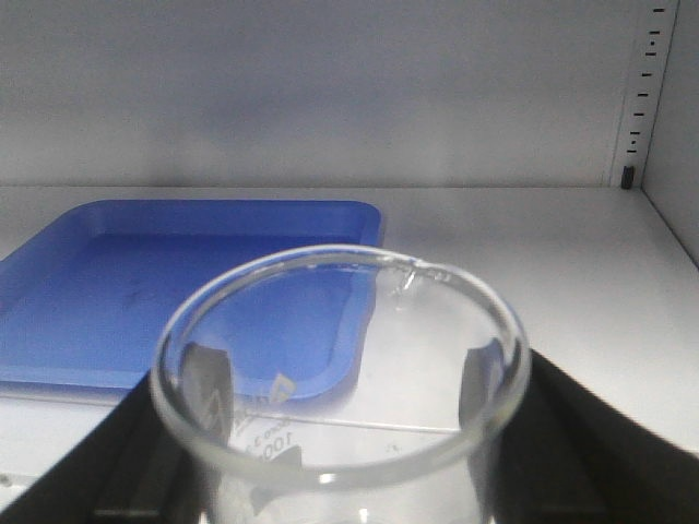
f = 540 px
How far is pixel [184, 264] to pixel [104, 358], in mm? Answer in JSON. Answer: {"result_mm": 128}
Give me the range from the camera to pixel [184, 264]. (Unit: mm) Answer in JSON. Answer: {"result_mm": 508}
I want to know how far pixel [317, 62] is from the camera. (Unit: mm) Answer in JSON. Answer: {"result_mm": 584}
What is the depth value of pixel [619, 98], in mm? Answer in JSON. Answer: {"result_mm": 554}
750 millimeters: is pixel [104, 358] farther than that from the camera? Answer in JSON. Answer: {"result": false}
